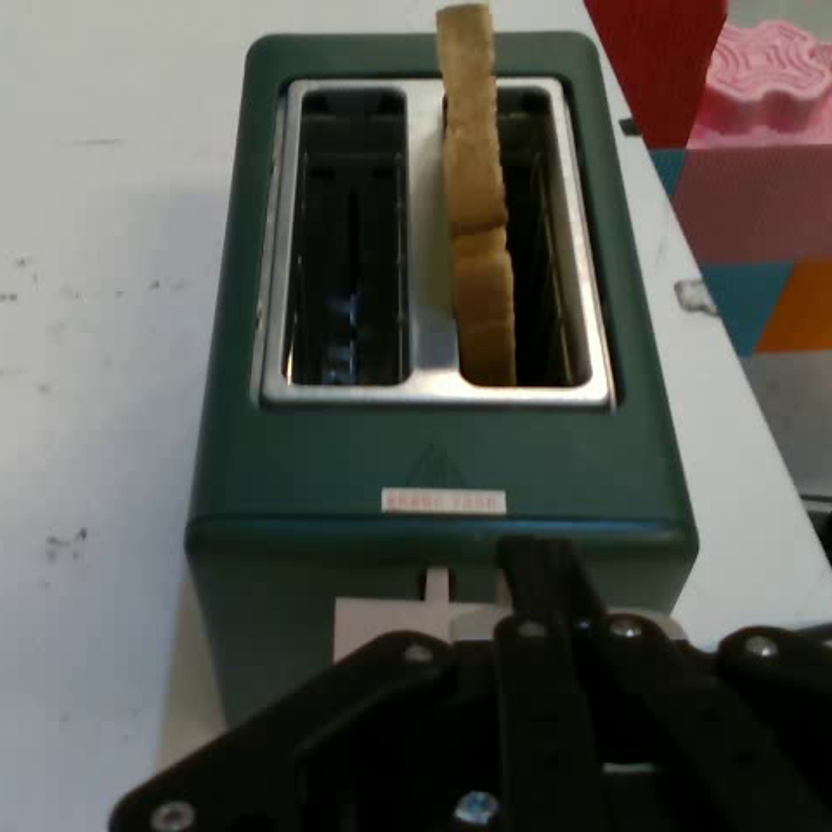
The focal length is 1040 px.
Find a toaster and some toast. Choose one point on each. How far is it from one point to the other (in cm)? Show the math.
Toaster: at (439, 432), depth ≈ 27.0 cm
Toast: at (475, 208), depth ≈ 27.9 cm
Gap across the image ≈ 6.0 cm
Depth gap = 27.9 − 27.0 = 0.9 cm
Distance = √(gap across the image² + depth gap²) = √(6.0² + 0.9²) = 6.1 cm
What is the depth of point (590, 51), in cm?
37.4
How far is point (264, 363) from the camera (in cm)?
28.6
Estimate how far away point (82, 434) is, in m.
0.48
